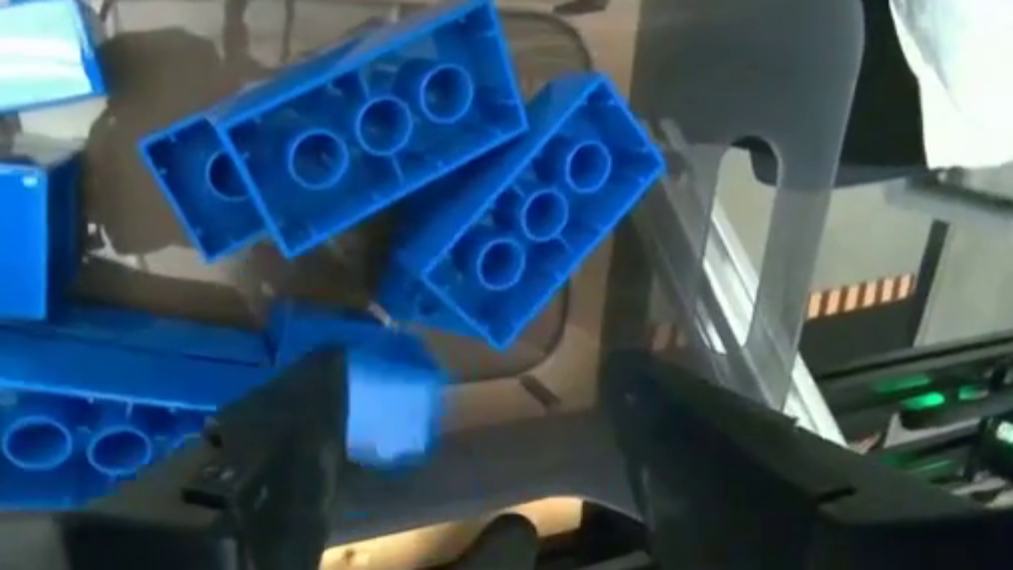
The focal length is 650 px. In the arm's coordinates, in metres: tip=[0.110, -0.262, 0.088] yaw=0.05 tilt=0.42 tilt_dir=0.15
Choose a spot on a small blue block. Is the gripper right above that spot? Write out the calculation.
Small blue block: pixel (389, 399)
Spot straight below the gripper: (320, 247)
Offset right in the image: about 0.001 m
Offset up in the image: about -0.024 m
Image right, in the arm's axes = (cos(yaw), sin(yaw)) = (cos(0.05), sin(0.05)) = (0.999, 0.050)
Image up, in the arm's axes = (-sin(yaw), cos(yaw)) = (-0.050, 0.999)
Move = offset right * image right + offset up * image up = 0.001 * (0.999, 0.050) + (-0.024) * (-0.050, 0.999) = (0.002, -0.024) m
Goal = tip + move = (0.110, -0.262) + (0.002, -0.024) = (0.112, -0.286) m
Distance to move = sqrt(0.002^2 + (-0.024)^2) = 0.024 m
Lined up (within 0.02 m)? 0.024 >= 0.02, so no
